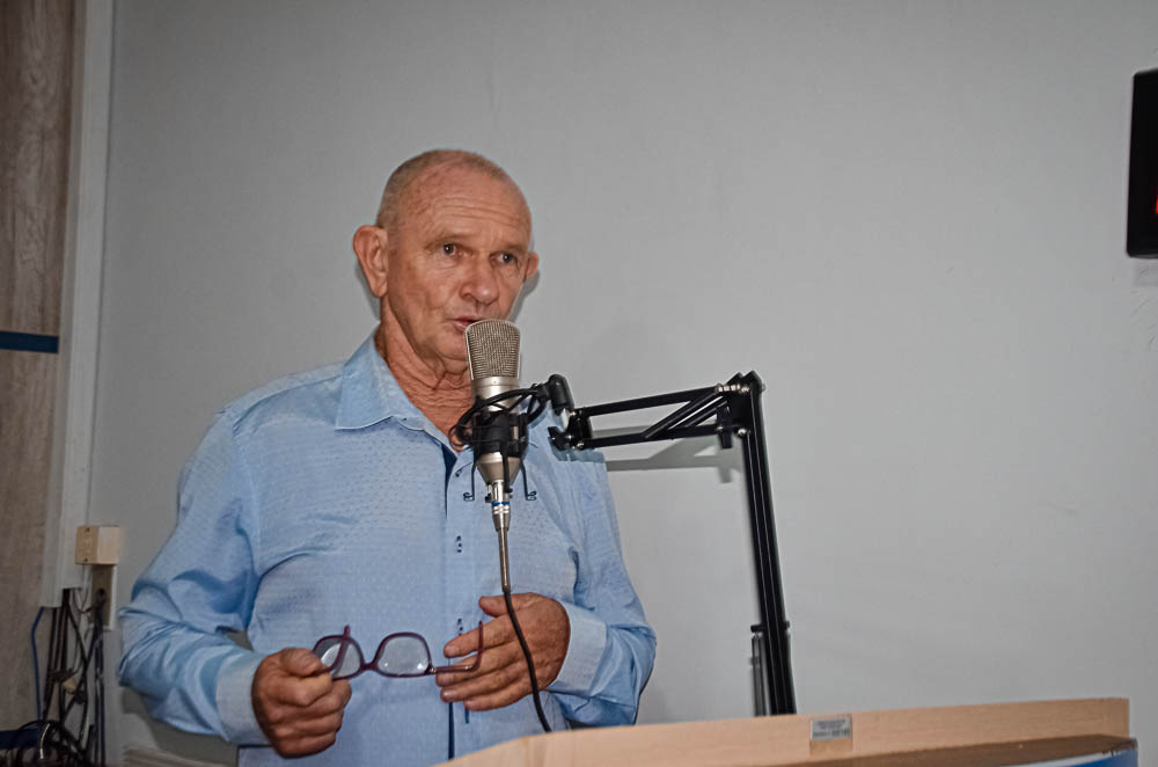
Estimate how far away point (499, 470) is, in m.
1.308
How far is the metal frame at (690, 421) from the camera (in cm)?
117.0
